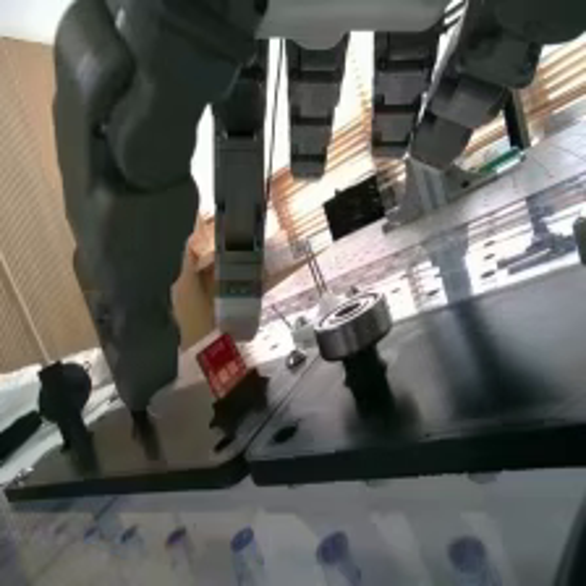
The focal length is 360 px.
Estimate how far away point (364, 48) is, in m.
2.492
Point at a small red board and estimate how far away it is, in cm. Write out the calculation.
Position in the image: (223, 364)
Opposite edges: (205, 374), (242, 356)
Size in the image = √((242 - 205)² + (374 - 356)²) = 41 px
Actual size ≈ 1.7 cm
Distance = focal length × actual size / size in the image = 360 × 1.7 / 41 = 14.9 cm
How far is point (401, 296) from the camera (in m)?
0.193
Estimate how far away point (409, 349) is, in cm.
11.4
